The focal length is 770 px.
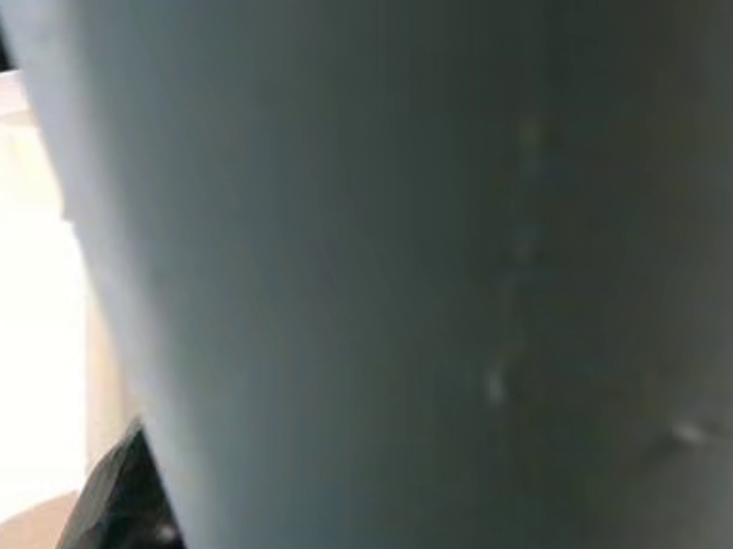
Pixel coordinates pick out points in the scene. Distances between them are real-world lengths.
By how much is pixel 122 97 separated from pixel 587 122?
0.101 ft

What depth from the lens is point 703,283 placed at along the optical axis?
2.26 inches

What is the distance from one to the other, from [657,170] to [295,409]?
3.0cm

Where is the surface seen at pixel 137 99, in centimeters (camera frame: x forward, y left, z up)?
(5.0, 1.5, 1.2)

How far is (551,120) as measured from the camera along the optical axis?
0.046 m

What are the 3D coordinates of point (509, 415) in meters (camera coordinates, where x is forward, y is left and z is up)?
(0.055, -0.010, -0.010)

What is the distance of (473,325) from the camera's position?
5.2cm

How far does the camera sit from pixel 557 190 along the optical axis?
0.048 m

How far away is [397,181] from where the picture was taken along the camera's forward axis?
0.155ft

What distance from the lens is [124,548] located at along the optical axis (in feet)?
0.210

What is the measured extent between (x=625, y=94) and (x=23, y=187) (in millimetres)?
302

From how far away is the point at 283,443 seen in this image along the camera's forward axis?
58mm

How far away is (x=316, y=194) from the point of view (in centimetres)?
4.8

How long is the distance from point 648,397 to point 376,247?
24 millimetres

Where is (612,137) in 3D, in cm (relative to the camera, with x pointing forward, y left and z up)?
(4.7, -1.5, 0.9)

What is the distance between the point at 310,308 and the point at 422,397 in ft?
0.033

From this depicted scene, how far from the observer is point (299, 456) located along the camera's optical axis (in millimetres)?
58
